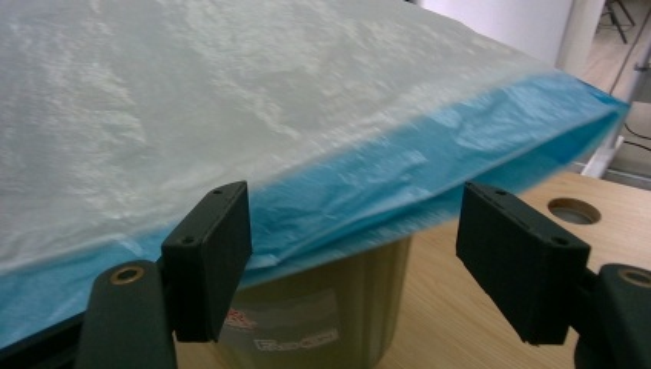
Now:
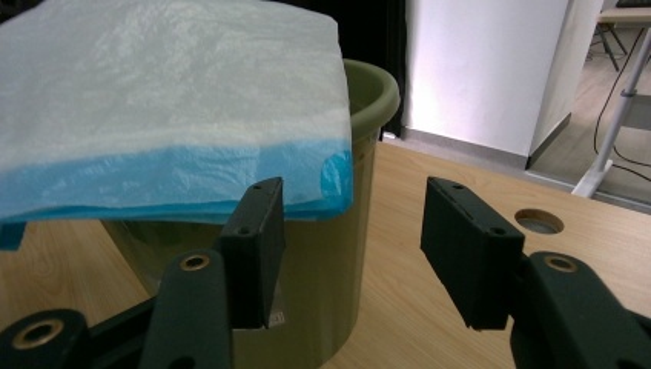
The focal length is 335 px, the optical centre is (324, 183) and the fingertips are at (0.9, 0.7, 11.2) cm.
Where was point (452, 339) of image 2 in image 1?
[499, 341]
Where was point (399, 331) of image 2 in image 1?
[443, 334]
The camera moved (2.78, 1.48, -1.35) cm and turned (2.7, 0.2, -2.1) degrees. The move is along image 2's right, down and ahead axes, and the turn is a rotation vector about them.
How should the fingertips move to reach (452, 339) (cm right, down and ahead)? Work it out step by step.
Same point in image 1: (499, 341)
Lens distortion: small
With the camera's turn undone = (499, 341) rotated by (-2.7, -0.2, 2.1) degrees = (495, 367)
Shift in x = 495 - 452 = 43 px
Pixels from centre = 495 - 324 = 171 px
Depth = (focal length * move right - pixels from centre * move ahead) / shift = (335 * 2.78 - 171 * (-1.35)) / 43 = (931.3 - (-230.85)) / 43 = 1162.15 / 43 = 27.0 cm
Right of the camera = (x - centre x) * depth / focal length = (452 - 324) * 27.0 / 335 = 10.3 cm
Down from the camera = (y - centre y) * depth / focal length = (339 - 183) * 27.0 / 335 = 12.6 cm
Offset = (right, down, depth) - fingertips = (10.3, 12.6, 27.0) - (0.9, 0.7, 11.2) = (9.4, 11.9, 15.8) cm
Would closing now pinch that exact spot? no
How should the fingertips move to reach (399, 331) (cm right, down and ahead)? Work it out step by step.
Same point in image 1: (443, 334)
Lens distortion: small
With the camera's turn undone = (443, 334) rotated by (-2.7, -0.2, 2.1) degrees = (438, 358)
Shift in x = 438 - 399 = 39 px
Pixels from centre = 438 - 324 = 114 px
Depth = (focal length * move right - pixels from centre * move ahead) / shift = (335 * 2.78 - 114 * (-1.35)) / 39 = (931.3 - (-153.9)) / 39 = 1085.2 / 39 = 27.8 cm
Right of the camera = (x - centre x) * depth / focal length = (399 - 324) * 27.8 / 335 = 6.2 cm
Down from the camera = (y - centre y) * depth / focal length = (331 - 183) * 27.8 / 335 = 12.3 cm
Offset = (right, down, depth) - fingertips = (6.2, 12.3, 27.8) - (0.9, 0.7, 11.2) = (5.3, 11.6, 16.6) cm
Would closing now pinch that exact spot? no
